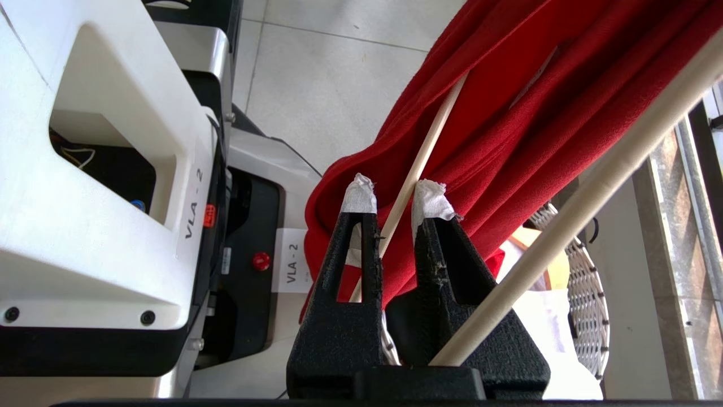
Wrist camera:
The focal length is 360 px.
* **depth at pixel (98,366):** 10.4 in
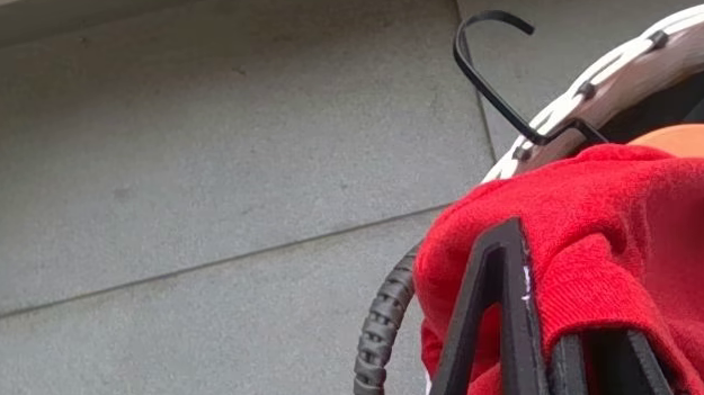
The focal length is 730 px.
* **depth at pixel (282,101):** 28.7 in
